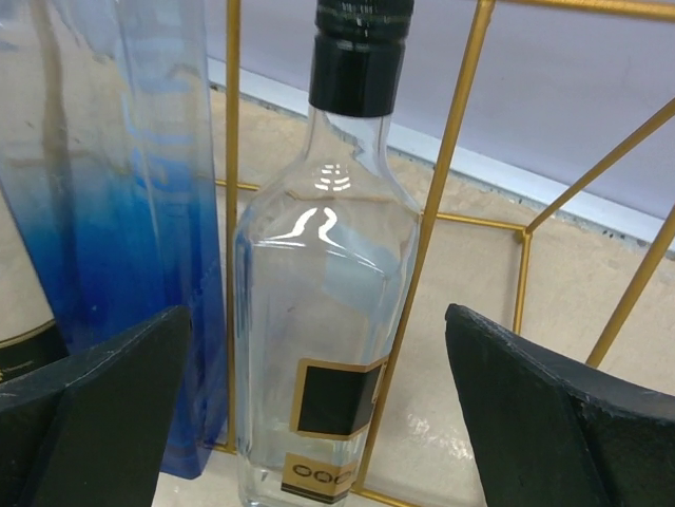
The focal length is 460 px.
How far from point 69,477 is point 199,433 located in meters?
0.185

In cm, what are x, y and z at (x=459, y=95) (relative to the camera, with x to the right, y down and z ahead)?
(4.2, -5.4, 16.0)

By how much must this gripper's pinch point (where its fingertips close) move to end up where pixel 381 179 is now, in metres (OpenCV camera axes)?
(0.023, -0.054, 0.016)

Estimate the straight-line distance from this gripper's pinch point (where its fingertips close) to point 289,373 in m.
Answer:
0.045

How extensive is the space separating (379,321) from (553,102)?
8.31 inches

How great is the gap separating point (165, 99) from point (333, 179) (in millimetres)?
59

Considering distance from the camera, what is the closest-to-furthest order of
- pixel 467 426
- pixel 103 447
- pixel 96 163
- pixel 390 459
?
1. pixel 103 447
2. pixel 467 426
3. pixel 96 163
4. pixel 390 459

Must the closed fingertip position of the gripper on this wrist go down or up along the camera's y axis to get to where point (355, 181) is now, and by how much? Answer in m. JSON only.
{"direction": "up", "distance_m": 0.053}

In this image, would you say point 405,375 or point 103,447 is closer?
point 103,447

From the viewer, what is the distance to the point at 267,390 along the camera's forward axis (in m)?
0.196

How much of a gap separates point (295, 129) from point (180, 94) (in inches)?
9.00

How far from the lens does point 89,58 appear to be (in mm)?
123

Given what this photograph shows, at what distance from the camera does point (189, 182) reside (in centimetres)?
16.4

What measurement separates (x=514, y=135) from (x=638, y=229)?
0.114 metres

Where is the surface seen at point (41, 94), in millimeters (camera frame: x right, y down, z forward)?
(-88, -47, 133)

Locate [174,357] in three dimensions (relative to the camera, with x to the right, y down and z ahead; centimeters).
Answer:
(-4.8, 3.1, 13.2)

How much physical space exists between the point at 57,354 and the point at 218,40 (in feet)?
0.928

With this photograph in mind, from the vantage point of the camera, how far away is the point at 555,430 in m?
0.074

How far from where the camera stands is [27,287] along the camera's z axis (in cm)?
21.0

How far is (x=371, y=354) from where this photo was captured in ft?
0.580

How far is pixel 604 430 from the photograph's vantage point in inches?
2.51

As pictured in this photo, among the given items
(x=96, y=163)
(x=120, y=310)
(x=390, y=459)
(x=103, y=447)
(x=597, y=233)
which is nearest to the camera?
(x=103, y=447)

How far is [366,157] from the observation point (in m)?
0.158

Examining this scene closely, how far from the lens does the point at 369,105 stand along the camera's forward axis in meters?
0.148

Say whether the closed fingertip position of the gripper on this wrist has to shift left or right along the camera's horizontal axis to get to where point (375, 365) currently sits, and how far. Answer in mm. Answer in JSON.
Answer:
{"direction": "right", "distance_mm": 23}

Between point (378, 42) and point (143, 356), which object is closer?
point (143, 356)

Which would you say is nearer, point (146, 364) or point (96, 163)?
point (146, 364)
